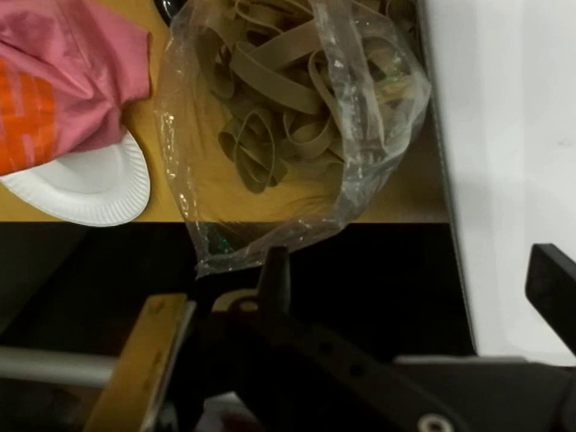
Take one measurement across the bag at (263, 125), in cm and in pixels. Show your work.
Actual size ≈ 13.5 cm
Endpoints: (160, 144), (429, 97)
Apparent size = √((429 - 160)² + (144 - 97)²) = 273 px
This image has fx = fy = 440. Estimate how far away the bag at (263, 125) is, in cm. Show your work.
Depth = focal length × actual size / apparent size = 440 × 13.5 / 273 = 21.8 cm
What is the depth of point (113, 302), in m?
0.898
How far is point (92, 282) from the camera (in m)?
0.902
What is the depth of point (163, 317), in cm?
10.5
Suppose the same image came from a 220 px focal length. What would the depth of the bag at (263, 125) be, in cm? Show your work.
Depth = focal length × actual size / apparent size = 220 × 13.5 / 273 = 10.9 cm
